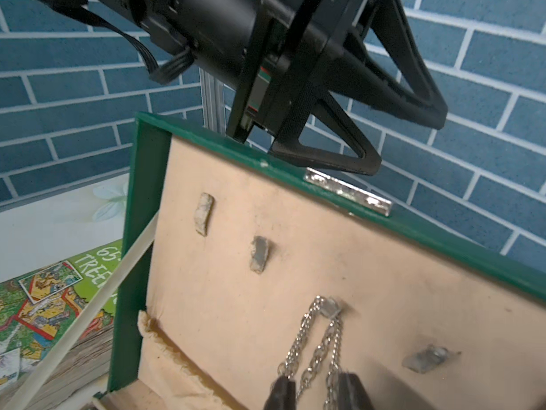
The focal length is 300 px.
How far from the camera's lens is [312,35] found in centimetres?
12.0

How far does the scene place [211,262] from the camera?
0.160 meters

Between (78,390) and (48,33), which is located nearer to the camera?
(78,390)

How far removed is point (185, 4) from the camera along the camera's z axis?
0.145m

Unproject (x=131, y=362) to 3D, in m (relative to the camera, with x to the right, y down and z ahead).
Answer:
(-0.089, 0.095, 0.201)

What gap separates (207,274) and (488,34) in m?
0.329

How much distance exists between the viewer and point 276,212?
131 mm

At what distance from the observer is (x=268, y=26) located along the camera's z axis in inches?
4.91

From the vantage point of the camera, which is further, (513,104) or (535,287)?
(513,104)

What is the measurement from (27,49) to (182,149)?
42.1 centimetres

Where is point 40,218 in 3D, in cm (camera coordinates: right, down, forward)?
(-28.7, 1.7, 41.3)

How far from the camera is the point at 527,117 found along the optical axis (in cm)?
26.8

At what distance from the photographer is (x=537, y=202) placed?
282 millimetres

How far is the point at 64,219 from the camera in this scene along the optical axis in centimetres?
41.5

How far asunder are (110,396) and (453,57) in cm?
40.5

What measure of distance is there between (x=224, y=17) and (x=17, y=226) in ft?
1.299

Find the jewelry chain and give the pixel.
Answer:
(300,336)

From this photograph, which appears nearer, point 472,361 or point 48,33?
point 472,361
